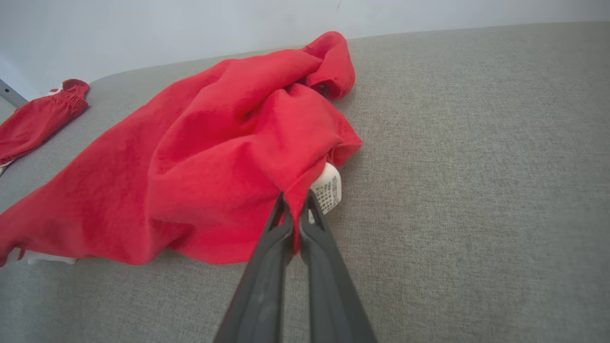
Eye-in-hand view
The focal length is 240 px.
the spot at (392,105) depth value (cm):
22
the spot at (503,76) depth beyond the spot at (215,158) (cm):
9
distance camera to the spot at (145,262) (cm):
16
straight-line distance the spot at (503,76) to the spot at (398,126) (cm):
12
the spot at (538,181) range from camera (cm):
15
